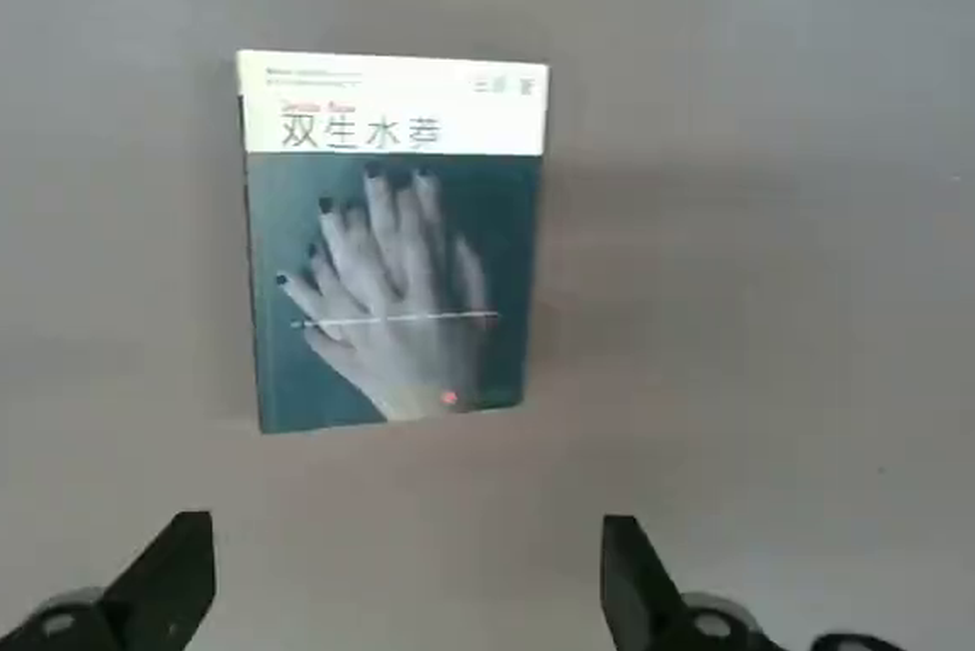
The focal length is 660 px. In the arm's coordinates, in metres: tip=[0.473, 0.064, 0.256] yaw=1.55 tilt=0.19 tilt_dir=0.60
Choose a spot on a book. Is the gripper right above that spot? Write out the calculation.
Book: pixel (393, 165)
Where the gripper would land: (393, 284)
Error right in the image: about 0.002 m
Error up in the image: about 0.068 m
Image right, in the arm's axes = (cos(yaw), sin(yaw)) = (cos(1.55), sin(1.55)) = (0.021, 1.000)
Image up, in the arm's axes = (-sin(yaw), cos(yaw)) = (-1.000, 0.021)
Move = error right * image right + error up * image up = 0.002 * (0.021, 1.000) + 0.068 * (-1.000, 0.021) = (-0.068, 0.003) m
New position = tip + move = (0.473, 0.064) + (-0.068, 0.003) = (0.405, 0.067) m
Length of the move = sqrt((-0.068)^2 + 0.003^2) = 0.068 m
Lined up (within 0.02 m)? 0.068 >= 0.02, so no
